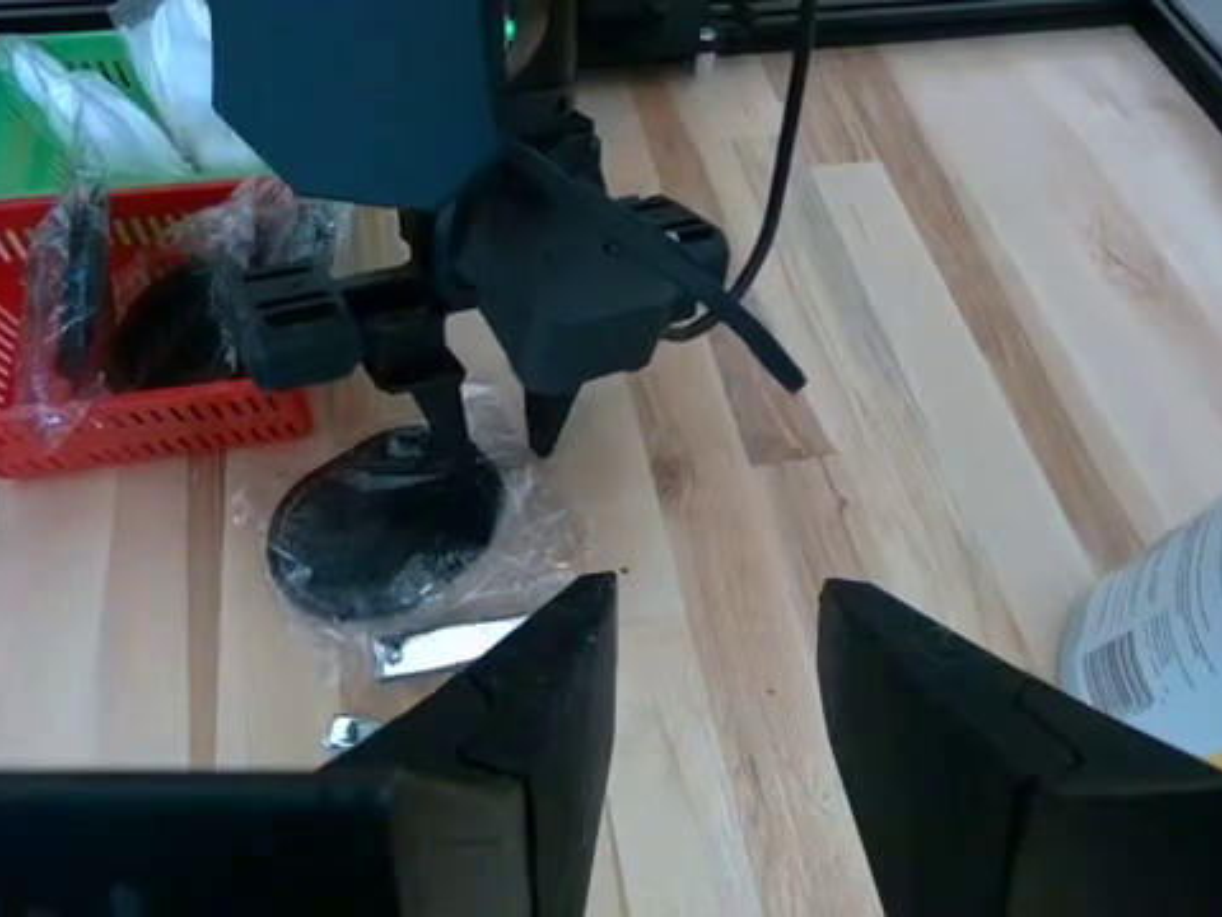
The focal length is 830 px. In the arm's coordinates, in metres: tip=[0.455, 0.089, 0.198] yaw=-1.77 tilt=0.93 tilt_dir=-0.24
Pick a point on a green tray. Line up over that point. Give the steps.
Green tray: pixel (14, 164)
Going straight down, the gripper lands at: (643, 840)
Gap right in the picture ≈ -0.289 m
Gap up in the picture ≈ 0.270 m
Picture right, in the arm's axes = (cos(yaw), sin(yaw)) = (cos(-1.77), sin(-1.77)) = (-0.198, -0.980)
Picture up, in the arm's axes = (-sin(yaw), cos(yaw)) = (0.980, -0.198)
Move = gap right × picture right + gap up × picture up = -0.289 × (-0.198, -0.980) + 0.270 × (0.980, -0.198) = (0.322, 0.230) m
Target = tip + move = (0.455, 0.089) + (0.322, 0.230) = (0.777, 0.319) m
Length of the move = √(0.322² + 0.230²) = 0.396 m
Already lined up (within 0.02 m)? 0.396 ≥ 0.02, so no
